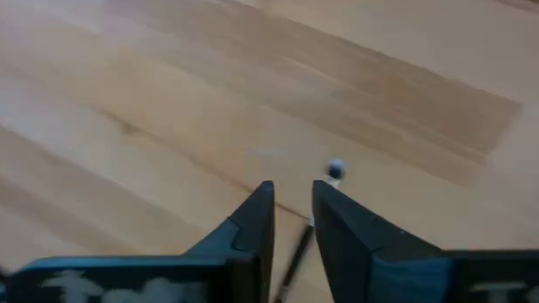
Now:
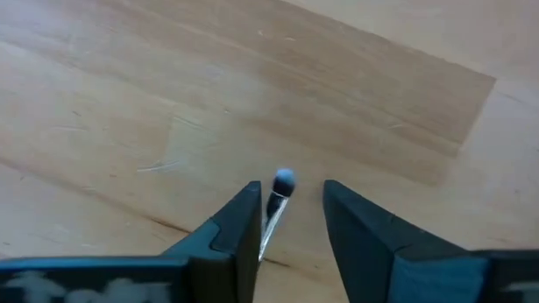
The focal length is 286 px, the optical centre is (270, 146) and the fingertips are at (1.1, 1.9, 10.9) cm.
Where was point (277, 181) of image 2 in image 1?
[332, 166]
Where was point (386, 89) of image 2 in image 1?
[424, 107]
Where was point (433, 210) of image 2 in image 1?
[461, 205]
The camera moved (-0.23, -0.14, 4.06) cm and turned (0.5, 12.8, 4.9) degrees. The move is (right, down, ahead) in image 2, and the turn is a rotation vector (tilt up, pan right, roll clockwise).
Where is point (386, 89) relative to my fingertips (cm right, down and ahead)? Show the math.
Same point in image 1: (424, 107)
Lens distortion: small
With the camera's turn undone = (424, 107) rotated by (-0.5, -12.8, -4.9) degrees = (346, 103)
Disparity in x = 346 - 386 = -40 px
Pixels from centre = 346 - 270 = 76 px
Depth = (focal length * move right - pixels from centre * move ahead) / disparity = (286 * (-0.23) - 76 * 4.06) / (-40) = (-65.78 - 308.56) / (-40) = -374.34 / (-40) = 9.4 cm
Right of the camera = (x - centre x) * depth / focal length = (386 - 270) * 9.4 / 286 = 3.8 cm
Down from the camera = (y - centre y) * depth / focal length = (89 - 146) * 9.4 / 286 = -1.9 cm
Offset = (right, down, depth) - fingertips = (3.8, -1.9, 9.4) - (1.1, 1.9, 10.9) = (2.7, -3.8, -1.5) cm
Between the fingers? no
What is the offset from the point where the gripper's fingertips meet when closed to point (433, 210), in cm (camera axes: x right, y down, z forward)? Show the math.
Same point in image 1: (461, 205)
Lens distortion: small
With the camera's turn undone = (461, 205) rotated by (-0.5, -12.8, -4.9) degrees = (383, 189)
Disparity in x = 383 - 433 = -50 px
Pixels from centre = 383 - 270 = 113 px
Depth = (focal length * move right - pixels from centre * move ahead) / disparity = (286 * (-0.23) - 113 * 4.06) / (-50) = (-65.78 - 458.78) / (-50) = -524.56 / (-50) = 10.5 cm
Right of the camera = (x - centre x) * depth / focal length = (433 - 270) * 10.5 / 286 = 6.0 cm
Down from the camera = (y - centre y) * depth / focal length = (210 - 146) * 10.5 / 286 = 2.3 cm
Offset = (right, down, depth) - fingertips = (6.0, 2.3, 10.5) - (1.1, 1.9, 10.9) = (4.9, 0.4, -0.4) cm
Between the fingers? maybe
